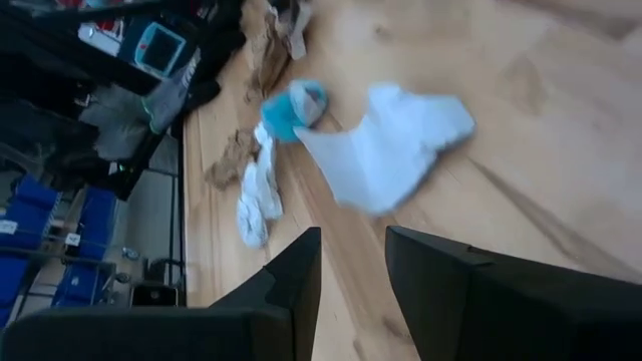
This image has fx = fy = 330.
closer one (pixel [76, 259], pixel [476, 23]): pixel [476, 23]
pixel [390, 289] depth: 16.6 cm
measured depth of pixel [19, 28]: 48.0 cm
pixel [333, 236]/pixel [465, 179] farther from lens: pixel [333, 236]
camera-to-pixel [183, 200] distance: 44.6 cm
distance from pixel [19, 28] to pixel [333, 236]: 59.3 cm
